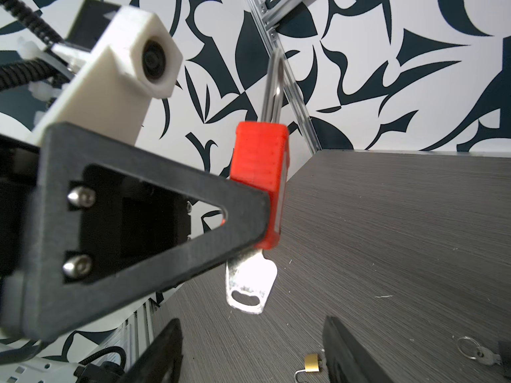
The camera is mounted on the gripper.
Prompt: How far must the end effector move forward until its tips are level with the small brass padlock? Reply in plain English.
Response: Approximately 12.6 centimetres.

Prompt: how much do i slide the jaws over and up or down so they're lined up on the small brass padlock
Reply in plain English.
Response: 8.5 centimetres to the right and 24.5 centimetres down should do it.

